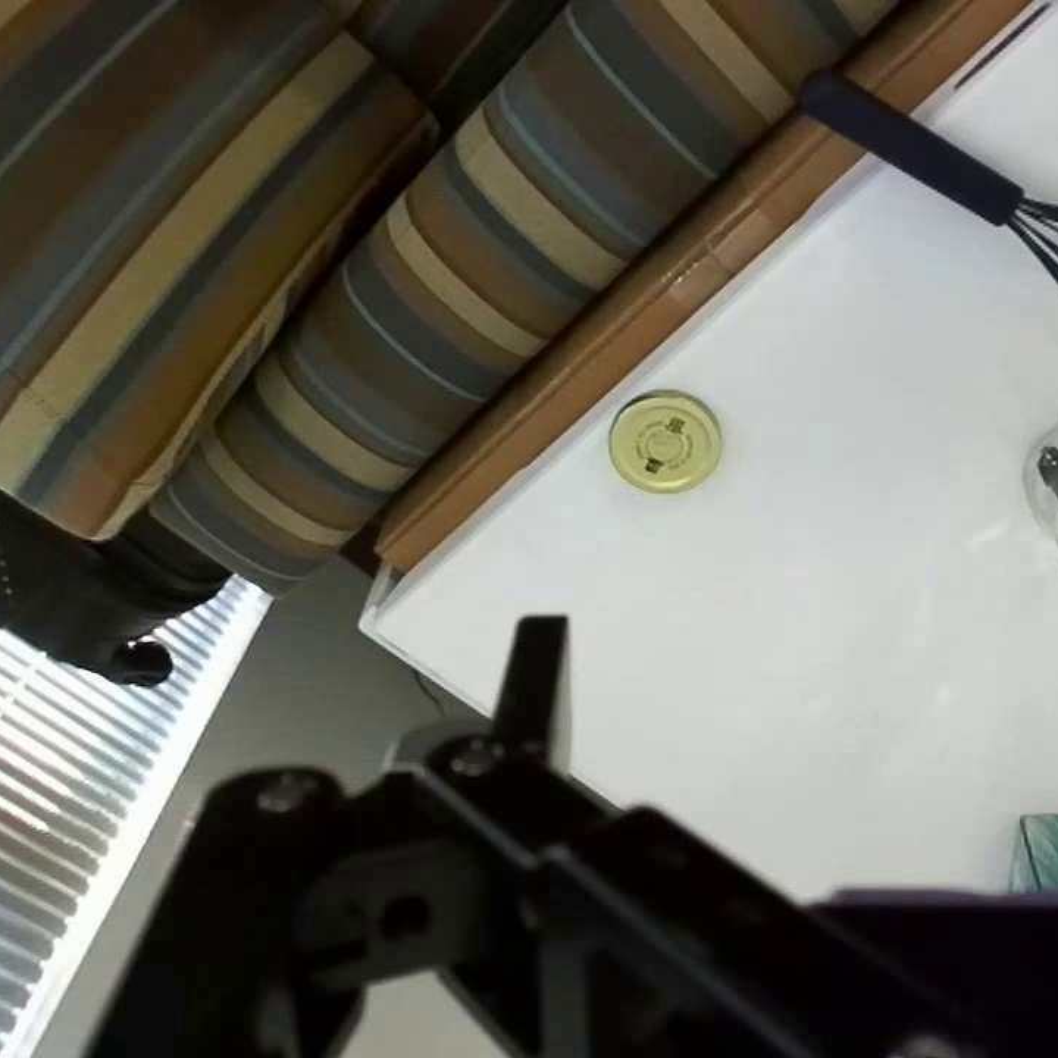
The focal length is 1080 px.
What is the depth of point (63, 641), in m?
1.034
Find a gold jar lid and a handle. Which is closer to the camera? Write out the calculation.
Gold jar lid: pixel (663, 438), depth ≈ 64.1 cm
Handle: pixel (833, 100), depth ≈ 52.9 cm
Compare the depths: 52.9 < 64.1
Closer to the camera: handle
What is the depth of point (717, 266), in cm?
62.6
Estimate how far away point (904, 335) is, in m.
0.609
